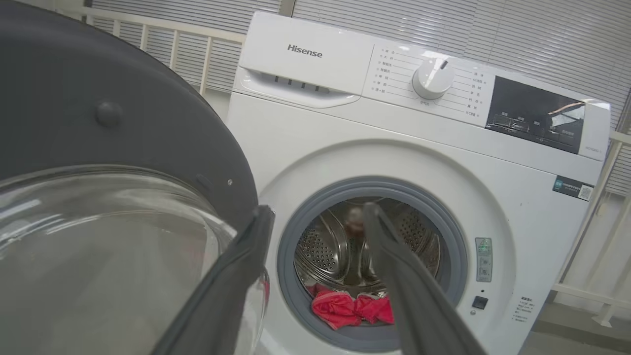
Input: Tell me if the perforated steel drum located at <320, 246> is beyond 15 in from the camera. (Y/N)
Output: Y
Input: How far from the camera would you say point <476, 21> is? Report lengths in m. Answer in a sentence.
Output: From the viewpoint of this photo, point <476, 21> is 0.943 m away.
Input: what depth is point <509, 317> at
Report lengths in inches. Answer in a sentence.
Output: Seen from the camera, point <509, 317> lies at a depth of 15.1 in.
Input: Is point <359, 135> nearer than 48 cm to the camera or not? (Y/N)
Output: Y
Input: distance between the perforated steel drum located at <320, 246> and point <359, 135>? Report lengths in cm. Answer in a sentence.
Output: The real-world distance between the perforated steel drum located at <320, 246> and point <359, 135> is approximately 48.6 cm.
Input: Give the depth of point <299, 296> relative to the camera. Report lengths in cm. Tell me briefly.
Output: The camera is separated from point <299, 296> by 44.0 cm.
